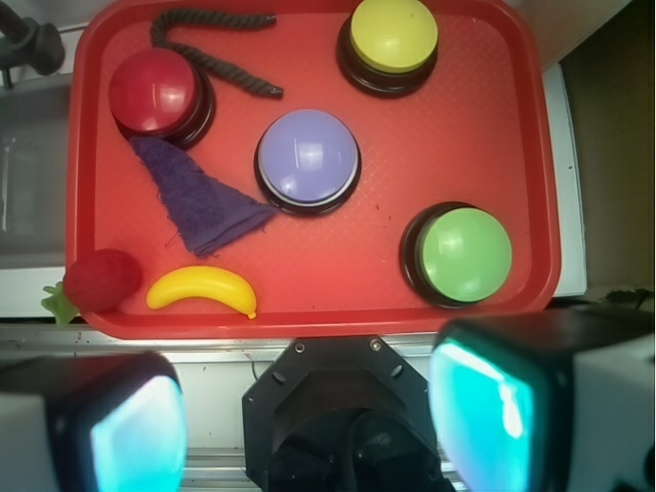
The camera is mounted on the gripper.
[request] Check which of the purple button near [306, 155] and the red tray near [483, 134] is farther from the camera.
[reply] the red tray
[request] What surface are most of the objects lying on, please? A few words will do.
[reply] A red plastic tray
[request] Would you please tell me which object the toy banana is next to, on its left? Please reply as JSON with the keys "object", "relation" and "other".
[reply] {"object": "toy banana", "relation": "next to", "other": "round red toy with a green end"}
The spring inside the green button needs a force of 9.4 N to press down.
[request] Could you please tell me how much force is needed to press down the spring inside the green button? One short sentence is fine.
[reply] The spring inside the green button needs a force of 9.4 N to press down.
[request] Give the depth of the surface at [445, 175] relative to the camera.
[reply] about 0.291 meters
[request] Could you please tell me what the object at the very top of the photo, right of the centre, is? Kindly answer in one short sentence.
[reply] It is a round yellow push button with a black base.
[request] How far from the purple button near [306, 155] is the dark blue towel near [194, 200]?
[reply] about 0.096 meters
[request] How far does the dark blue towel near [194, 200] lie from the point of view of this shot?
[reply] about 0.267 meters
